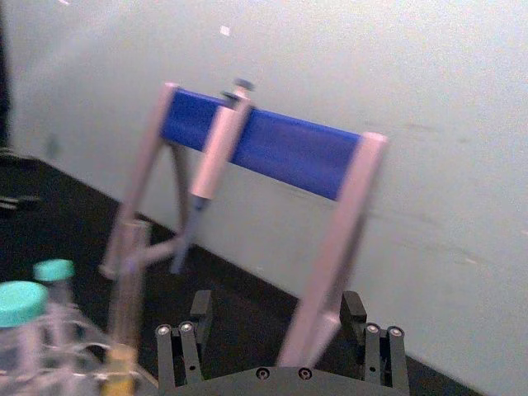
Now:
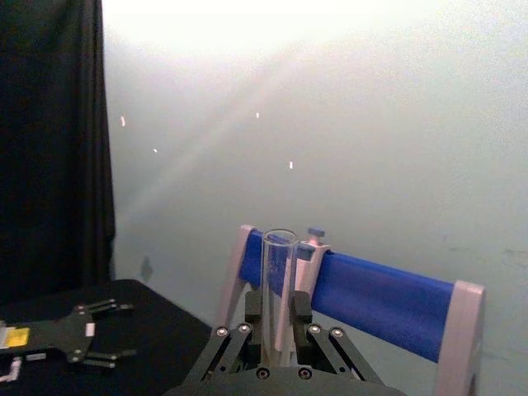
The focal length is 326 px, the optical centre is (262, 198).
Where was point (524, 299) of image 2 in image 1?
[412, 167]
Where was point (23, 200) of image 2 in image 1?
out of view
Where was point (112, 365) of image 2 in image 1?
[13, 207]
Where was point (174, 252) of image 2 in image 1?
[87, 127]
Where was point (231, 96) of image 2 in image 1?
out of view
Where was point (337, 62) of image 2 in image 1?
out of view
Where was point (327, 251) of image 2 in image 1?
[254, 107]
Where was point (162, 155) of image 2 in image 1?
[73, 9]
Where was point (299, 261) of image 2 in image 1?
[223, 110]
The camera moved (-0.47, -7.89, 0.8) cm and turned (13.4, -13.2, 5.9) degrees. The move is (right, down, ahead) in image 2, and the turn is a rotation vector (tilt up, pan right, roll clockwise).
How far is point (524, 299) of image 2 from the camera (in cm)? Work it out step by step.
In image 1: (412, 167)
Lens distortion: small
Corrected for the turn = (412, 167) rotated by (-13.4, 13.2, -5.9) degrees = (515, 223)
Shift in y = 223 - 299 = -76 px
Pixels from centre = 223 - 198 = 25 px
Depth = (focal length * move down - pixels from centre * move ahead) / shift = (326 * (-7.89) - 25 * 0.8) / (-76) = (-2572.14 - 20) / (-76) = -2592.14 / (-76) = 34.1 cm
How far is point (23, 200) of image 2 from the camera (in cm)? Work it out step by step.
In image 1: out of view, so can't triangulate
Depth ~ 87.8 cm
